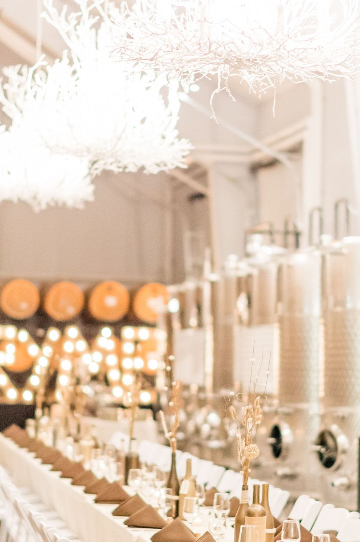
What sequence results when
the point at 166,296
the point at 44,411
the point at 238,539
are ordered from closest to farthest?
the point at 238,539 < the point at 44,411 < the point at 166,296

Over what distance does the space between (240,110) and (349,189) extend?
4.37 m

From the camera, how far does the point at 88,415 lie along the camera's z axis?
13.1 m

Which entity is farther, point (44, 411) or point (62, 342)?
point (62, 342)

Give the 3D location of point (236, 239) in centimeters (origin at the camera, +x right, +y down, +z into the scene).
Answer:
(83, -46, 1576)

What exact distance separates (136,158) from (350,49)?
8.49 feet

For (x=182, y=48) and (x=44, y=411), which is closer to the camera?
(x=182, y=48)

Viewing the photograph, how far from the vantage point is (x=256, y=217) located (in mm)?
15645

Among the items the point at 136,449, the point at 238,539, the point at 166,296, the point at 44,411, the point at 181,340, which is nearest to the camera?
the point at 238,539

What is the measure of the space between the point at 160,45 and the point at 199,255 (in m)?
13.7

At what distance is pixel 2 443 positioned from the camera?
10423 mm

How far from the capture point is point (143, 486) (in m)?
5.99

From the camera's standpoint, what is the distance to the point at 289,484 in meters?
10.1

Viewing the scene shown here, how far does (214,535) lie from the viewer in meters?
4.62

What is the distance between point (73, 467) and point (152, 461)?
117cm

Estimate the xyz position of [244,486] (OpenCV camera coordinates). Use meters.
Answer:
(0.26, 0.86, 4.26)

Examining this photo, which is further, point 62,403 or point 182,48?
point 62,403

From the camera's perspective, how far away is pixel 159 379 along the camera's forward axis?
1571cm

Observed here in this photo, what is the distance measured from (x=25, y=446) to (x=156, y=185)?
10711 millimetres

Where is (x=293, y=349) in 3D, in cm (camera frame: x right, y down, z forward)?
(109, 75, 1023)

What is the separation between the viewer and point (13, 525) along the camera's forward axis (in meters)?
6.54

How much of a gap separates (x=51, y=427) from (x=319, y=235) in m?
3.93

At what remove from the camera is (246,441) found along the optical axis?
4.25 metres
